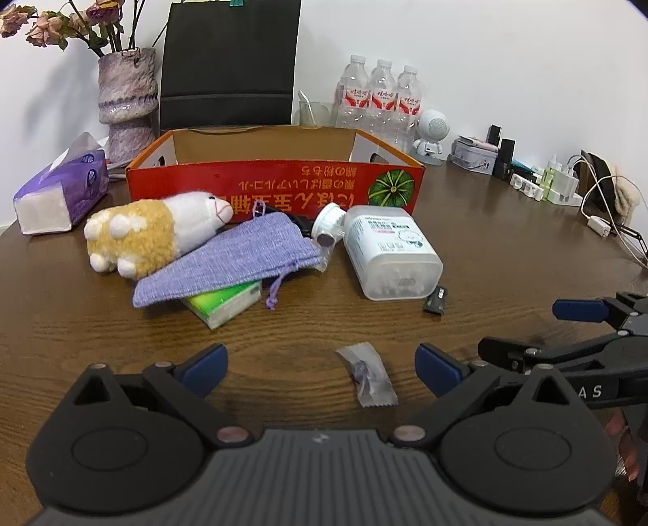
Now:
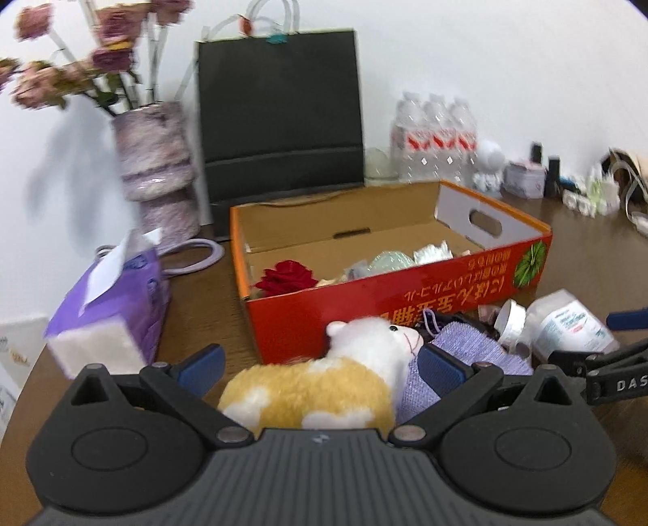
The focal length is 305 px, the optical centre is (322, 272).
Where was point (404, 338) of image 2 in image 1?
[213, 203]
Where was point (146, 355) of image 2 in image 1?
[72, 217]
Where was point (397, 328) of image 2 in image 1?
[215, 198]
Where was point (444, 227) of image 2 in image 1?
hidden
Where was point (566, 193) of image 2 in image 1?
[514, 175]
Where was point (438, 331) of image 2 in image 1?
[261, 216]
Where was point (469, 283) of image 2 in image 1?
[307, 188]
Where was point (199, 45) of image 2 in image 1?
[173, 4]
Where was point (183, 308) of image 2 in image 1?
[113, 198]
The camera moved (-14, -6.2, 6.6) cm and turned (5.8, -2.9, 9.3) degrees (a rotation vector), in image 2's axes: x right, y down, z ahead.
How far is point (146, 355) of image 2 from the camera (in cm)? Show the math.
In image 1: (72, 217)
Lens distortion: too large to triangulate
Depth by eye ≈ 22.4 cm
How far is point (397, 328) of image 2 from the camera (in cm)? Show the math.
In image 1: (215, 198)
Lens distortion: too large to triangulate
Depth by eye ≈ 20.0 cm
